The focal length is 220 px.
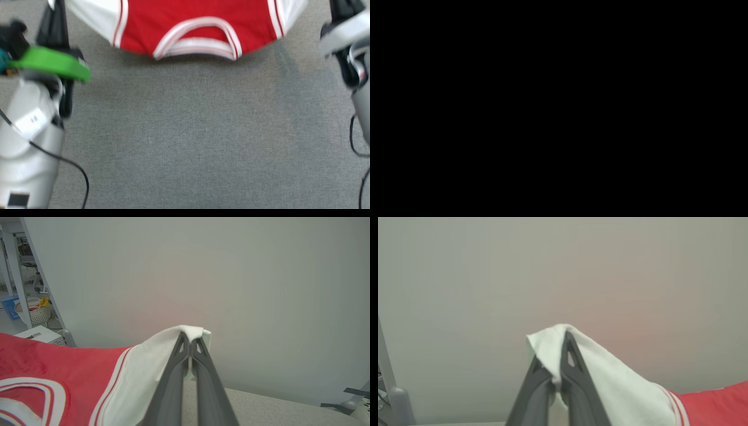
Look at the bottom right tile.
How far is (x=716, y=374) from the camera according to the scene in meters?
0.594

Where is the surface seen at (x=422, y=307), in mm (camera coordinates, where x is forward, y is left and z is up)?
(431, 286, 29)

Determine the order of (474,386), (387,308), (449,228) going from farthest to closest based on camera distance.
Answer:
(474,386) > (387,308) > (449,228)

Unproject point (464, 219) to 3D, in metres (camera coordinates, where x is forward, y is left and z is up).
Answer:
(0.379, 0.172, 0.180)

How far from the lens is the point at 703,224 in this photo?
434 mm

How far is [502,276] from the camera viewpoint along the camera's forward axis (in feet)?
1.400

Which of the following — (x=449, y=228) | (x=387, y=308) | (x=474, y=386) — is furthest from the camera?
(x=474, y=386)

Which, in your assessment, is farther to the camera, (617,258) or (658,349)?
(658,349)

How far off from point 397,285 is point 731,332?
74.4 centimetres

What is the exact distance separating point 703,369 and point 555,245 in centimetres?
48.6

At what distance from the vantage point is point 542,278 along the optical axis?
1.437 ft

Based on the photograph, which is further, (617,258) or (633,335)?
(633,335)

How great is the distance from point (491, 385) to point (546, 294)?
26.2cm

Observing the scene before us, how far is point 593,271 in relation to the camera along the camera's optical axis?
445 millimetres

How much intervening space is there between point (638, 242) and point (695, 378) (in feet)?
1.287

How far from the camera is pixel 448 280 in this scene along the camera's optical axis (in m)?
0.417

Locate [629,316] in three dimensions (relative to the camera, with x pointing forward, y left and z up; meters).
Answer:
(0.494, -0.145, 0.011)

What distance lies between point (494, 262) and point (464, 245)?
62 mm

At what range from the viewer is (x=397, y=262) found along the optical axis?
391mm

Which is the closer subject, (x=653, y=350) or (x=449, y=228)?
(x=449, y=228)

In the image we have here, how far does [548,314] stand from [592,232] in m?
0.180

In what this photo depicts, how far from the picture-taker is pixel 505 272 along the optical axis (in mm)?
425

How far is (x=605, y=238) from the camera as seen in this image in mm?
422
